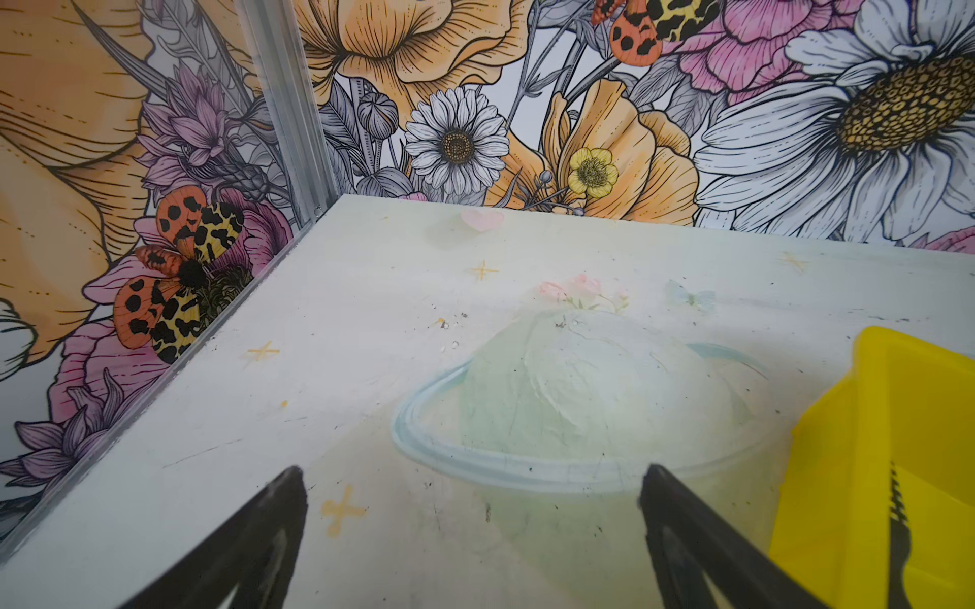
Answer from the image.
If the gripper were to line up with the yellow bin at (875, 521), would it shift left or right?
Answer:
Right.
Approach-axis distance from fingertips to the yellow bin at (875, 521), please.
Answer:
1.2 cm.
